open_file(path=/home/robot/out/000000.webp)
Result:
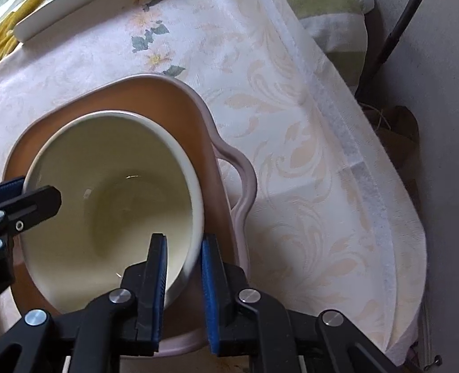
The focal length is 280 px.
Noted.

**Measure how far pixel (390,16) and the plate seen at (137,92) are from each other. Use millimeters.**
653

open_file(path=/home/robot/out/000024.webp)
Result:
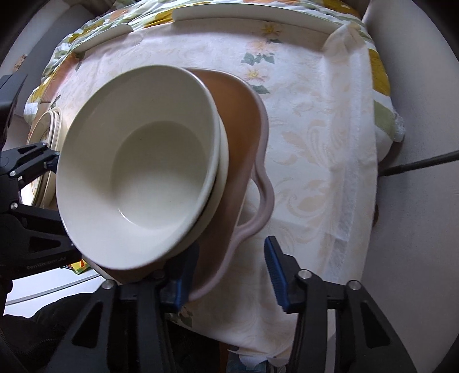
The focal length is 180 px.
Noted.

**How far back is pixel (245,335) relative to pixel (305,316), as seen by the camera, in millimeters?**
79

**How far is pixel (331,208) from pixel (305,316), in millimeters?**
101

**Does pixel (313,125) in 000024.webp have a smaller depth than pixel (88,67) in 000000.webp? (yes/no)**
Yes.

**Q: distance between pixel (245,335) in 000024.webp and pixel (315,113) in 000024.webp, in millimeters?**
222

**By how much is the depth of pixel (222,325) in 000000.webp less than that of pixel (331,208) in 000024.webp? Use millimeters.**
58

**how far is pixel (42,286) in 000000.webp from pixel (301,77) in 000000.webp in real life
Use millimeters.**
199

